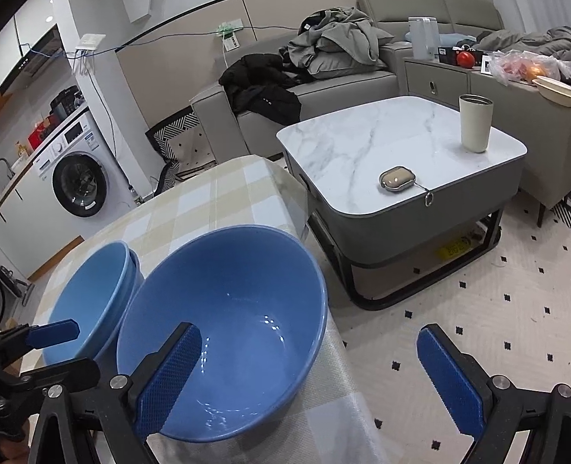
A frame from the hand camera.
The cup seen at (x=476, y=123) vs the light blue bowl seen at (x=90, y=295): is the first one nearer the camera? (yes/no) No.
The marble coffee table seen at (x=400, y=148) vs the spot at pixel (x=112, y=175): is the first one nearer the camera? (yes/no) Yes.
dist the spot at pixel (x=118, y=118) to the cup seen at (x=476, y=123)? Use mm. Approx. 1997 millimetres.
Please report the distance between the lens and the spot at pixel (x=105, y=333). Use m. Approx. 0.184 metres.
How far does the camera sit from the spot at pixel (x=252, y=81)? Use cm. Approx. 141.9 centimetres.
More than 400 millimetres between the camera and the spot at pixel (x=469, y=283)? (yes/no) Yes.
